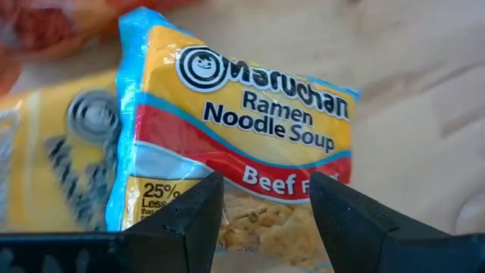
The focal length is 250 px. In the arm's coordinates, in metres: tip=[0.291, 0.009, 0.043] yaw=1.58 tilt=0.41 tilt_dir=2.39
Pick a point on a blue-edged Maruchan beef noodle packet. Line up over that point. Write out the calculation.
Blue-edged Maruchan beef noodle packet: pixel (249, 114)
Where the gripper would land: (266, 181)
Gap right in the picture ≈ -0.007 m
Gap up in the picture ≈ 0.030 m
Picture right, in the arm's axes = (cos(yaw), sin(yaw)) = (cos(1.58), sin(1.58)) = (-0.009, 1.000)
Picture up, in the arm's axes = (-sin(yaw), cos(yaw)) = (-1.000, -0.009)
Move = gap right · picture right + gap up · picture up = -0.007 · (-0.009, 1.000) + 0.030 · (-1.000, -0.009) = (-0.030, -0.007) m
New position = tip + move = (0.291, 0.009) + (-0.030, -0.007) = (0.261, 0.002) m
Distance to move = √((-0.030)² + (-0.007)²) = 0.031 m
Lined up before moving (within 0.02 m)? 0.031 ≥ 0.02, so no
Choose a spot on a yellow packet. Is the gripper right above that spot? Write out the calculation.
Yellow packet: pixel (53, 167)
Where the gripper would land: (266, 181)
Gap right in the picture ≈ -0.088 m
Gap up in the picture ≈ 0.009 m
Picture right, in the arm's axes = (cos(yaw), sin(yaw)) = (cos(1.58), sin(1.58)) = (-0.009, 1.000)
Picture up, in the arm's axes = (-sin(yaw), cos(yaw)) = (-1.000, -0.009)
Move = gap right · picture right + gap up · picture up = -0.088 · (-0.009, 1.000) + 0.009 · (-1.000, -0.009) = (-0.008, -0.088) m
New position = tip + move = (0.291, 0.009) + (-0.008, -0.088) = (0.283, -0.079) m
Distance to move = √((-0.008)² + (-0.088)²) = 0.088 m
Lined up (within 0.02 m)? 0.088 ≥ 0.02, so no
